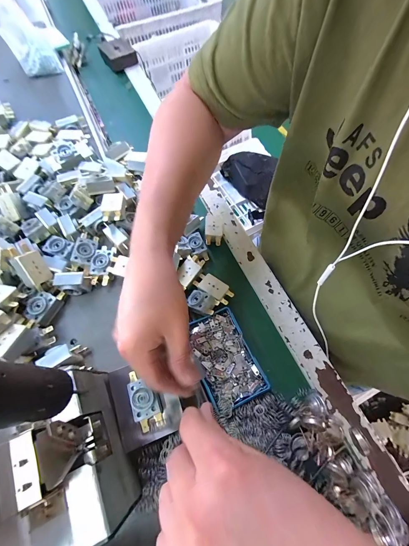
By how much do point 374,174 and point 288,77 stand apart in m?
0.118

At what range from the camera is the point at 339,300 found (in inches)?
12.51

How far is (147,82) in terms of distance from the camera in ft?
2.281

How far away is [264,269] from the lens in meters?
0.368

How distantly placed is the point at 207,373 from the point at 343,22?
33.2cm

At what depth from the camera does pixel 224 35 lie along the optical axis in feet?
0.777

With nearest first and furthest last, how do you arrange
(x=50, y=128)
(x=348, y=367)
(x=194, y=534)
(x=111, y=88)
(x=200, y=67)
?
(x=194, y=534), (x=200, y=67), (x=348, y=367), (x=50, y=128), (x=111, y=88)

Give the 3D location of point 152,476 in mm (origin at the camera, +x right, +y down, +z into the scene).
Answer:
(-51, 204, 226)

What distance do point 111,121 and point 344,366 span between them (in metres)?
0.639

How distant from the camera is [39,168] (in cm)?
40.7

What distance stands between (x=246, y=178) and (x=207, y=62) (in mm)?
455

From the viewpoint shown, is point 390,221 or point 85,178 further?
point 85,178

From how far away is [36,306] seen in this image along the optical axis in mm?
306

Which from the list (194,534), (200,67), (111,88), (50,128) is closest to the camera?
(194,534)

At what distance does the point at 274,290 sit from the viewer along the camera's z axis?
351mm

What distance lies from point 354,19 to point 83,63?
696 millimetres

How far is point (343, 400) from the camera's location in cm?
27.7

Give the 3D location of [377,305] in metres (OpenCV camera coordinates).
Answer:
(0.193, 0.038, 0.254)

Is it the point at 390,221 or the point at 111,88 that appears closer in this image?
the point at 390,221

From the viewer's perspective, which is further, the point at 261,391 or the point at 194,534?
the point at 261,391

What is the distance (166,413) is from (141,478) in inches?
2.59

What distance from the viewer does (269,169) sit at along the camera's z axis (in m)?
0.650

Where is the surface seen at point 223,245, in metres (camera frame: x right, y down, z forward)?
(0.032, -0.039, 0.382)
